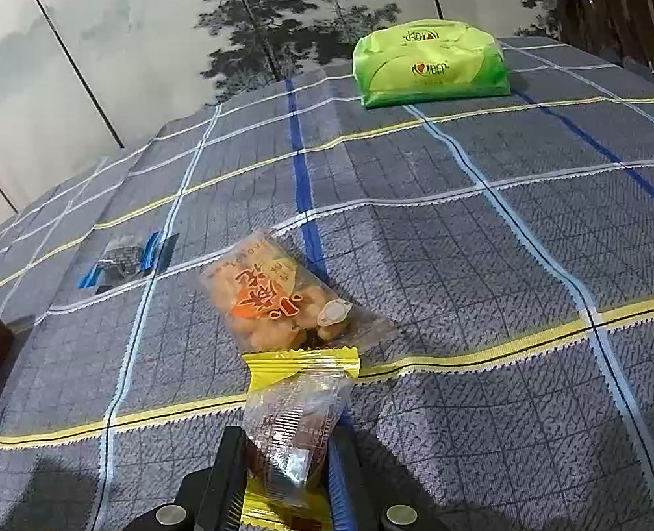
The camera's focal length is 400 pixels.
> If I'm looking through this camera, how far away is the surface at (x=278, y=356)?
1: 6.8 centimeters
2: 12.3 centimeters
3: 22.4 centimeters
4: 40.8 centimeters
2
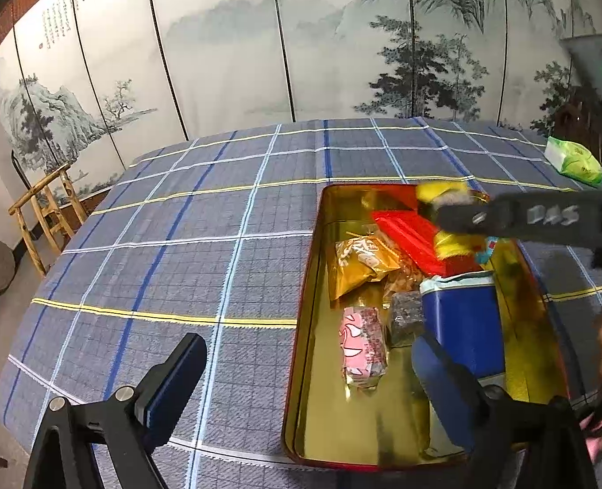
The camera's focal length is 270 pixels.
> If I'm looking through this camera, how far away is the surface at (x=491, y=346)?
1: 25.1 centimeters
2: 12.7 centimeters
2
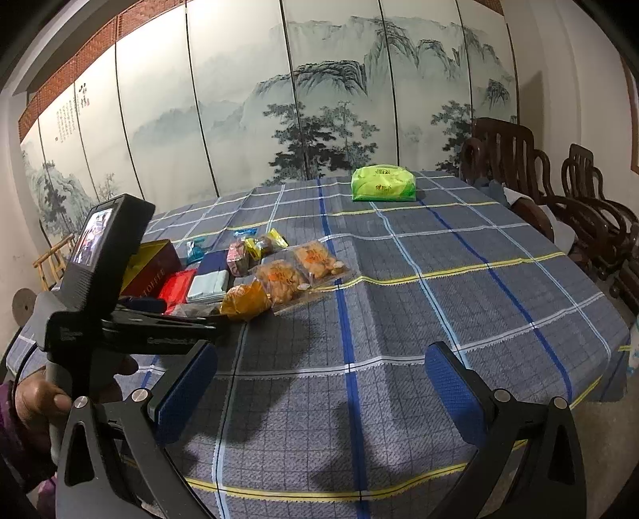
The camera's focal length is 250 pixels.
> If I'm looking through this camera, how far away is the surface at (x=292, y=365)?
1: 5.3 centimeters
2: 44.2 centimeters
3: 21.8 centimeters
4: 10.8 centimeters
3
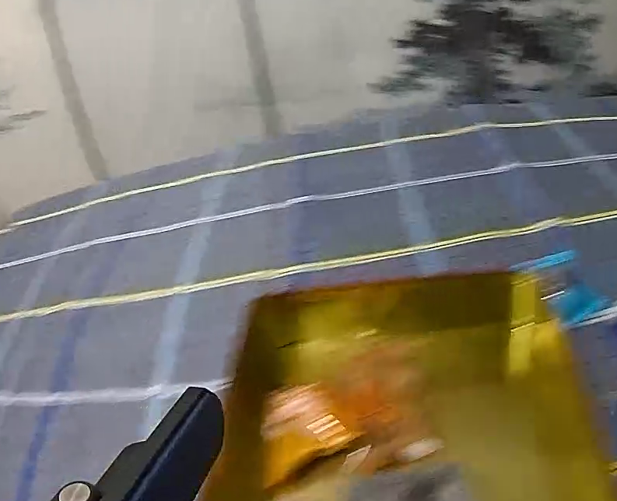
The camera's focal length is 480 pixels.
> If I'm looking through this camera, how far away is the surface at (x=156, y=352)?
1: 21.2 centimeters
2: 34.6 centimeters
2
